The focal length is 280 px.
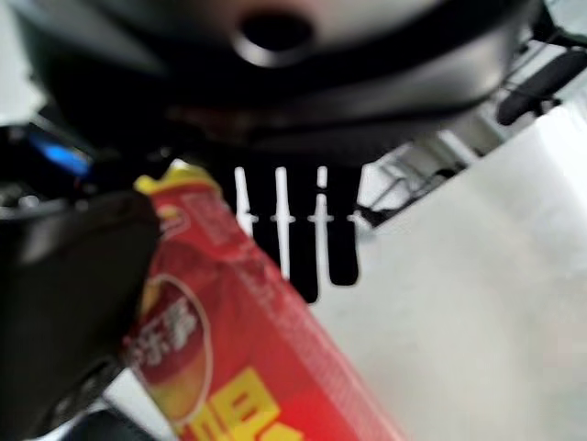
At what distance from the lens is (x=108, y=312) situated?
2.60 inches

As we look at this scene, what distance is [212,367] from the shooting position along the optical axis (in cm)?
7.8

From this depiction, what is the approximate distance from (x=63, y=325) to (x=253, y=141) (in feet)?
0.192

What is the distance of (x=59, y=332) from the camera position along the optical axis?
0.201 feet

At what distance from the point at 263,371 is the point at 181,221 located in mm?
50

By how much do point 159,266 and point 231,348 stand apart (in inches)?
1.25

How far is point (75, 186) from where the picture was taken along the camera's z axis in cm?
6.1

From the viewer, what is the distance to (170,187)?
86mm

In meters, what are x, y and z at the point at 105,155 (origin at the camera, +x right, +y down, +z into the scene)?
(-0.041, -0.016, 0.060)

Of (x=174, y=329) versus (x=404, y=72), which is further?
(x=174, y=329)

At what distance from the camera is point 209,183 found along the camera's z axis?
95mm

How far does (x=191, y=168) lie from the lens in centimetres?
8.8

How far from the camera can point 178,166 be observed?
8.2 centimetres

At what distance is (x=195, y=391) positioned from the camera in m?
0.078

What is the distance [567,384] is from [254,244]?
0.185m

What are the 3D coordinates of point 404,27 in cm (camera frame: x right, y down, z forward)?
(1.8, -3.2, 4.4)

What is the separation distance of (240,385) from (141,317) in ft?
0.114

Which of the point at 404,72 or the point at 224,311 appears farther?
the point at 224,311

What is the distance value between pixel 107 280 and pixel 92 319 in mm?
11

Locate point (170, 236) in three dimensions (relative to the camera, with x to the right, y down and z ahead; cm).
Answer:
(-3.6, 0.2, 8.3)

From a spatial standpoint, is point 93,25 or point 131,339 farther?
point 131,339
